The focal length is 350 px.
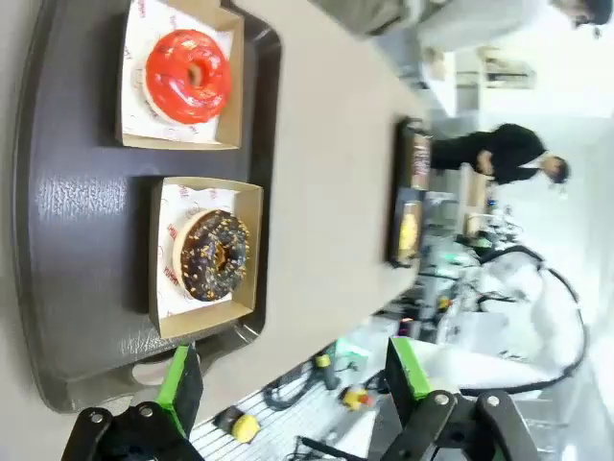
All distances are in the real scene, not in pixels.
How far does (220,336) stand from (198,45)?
12.45 inches

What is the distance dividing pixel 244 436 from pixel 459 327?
2885 millimetres

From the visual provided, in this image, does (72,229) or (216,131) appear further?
(216,131)

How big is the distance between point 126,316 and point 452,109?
1.592m

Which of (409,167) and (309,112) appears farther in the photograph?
(409,167)

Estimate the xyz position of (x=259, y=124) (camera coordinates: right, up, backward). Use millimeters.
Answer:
(-50, 136, -403)

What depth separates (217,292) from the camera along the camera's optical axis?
1.125 ft

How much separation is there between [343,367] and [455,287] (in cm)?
219.9

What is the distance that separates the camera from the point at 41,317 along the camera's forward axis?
0.735 feet

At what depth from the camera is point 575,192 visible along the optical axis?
11.450 ft

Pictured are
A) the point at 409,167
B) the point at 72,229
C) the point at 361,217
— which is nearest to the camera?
the point at 72,229

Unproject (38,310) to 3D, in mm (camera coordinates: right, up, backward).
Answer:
(-212, -59, -222)

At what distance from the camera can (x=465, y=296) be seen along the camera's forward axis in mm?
2990

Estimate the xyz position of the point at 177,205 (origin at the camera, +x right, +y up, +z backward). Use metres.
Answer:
(-0.118, 0.031, -0.319)

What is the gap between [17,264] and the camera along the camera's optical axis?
204 mm

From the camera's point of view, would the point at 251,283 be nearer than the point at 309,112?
Yes

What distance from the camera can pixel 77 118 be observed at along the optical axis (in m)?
0.233

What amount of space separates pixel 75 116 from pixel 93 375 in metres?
0.230

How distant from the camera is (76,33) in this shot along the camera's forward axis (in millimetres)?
210

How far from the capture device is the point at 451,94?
56.74 inches

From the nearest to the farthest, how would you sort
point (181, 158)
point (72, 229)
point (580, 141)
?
point (72, 229)
point (181, 158)
point (580, 141)

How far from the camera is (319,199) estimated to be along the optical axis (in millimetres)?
591

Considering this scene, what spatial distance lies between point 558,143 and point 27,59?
501.3 centimetres
